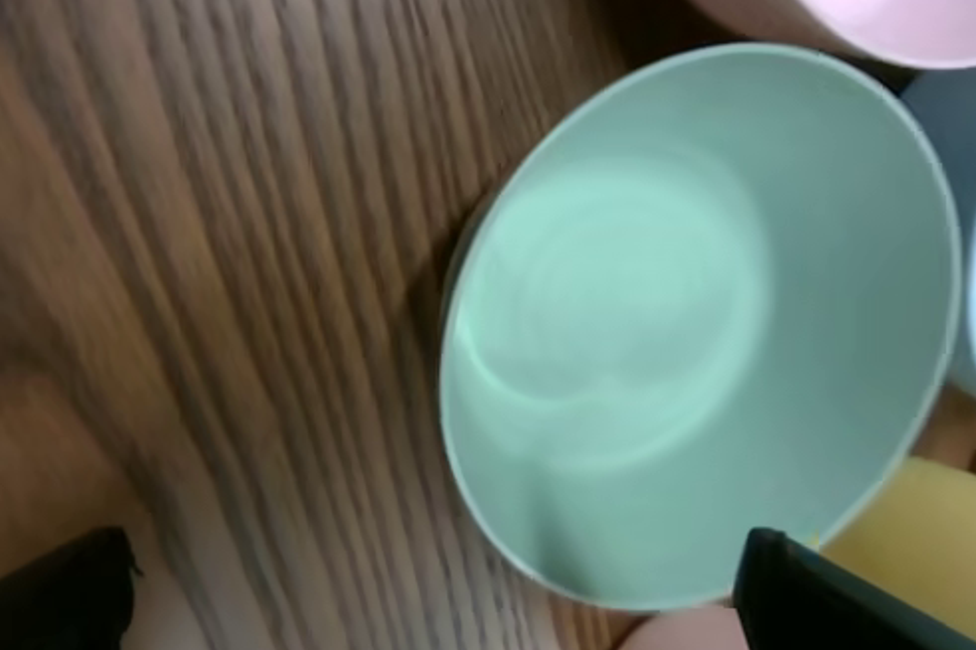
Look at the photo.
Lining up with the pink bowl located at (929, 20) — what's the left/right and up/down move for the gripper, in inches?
right 4.4, up 2.8
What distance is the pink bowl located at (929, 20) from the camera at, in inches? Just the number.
5.7
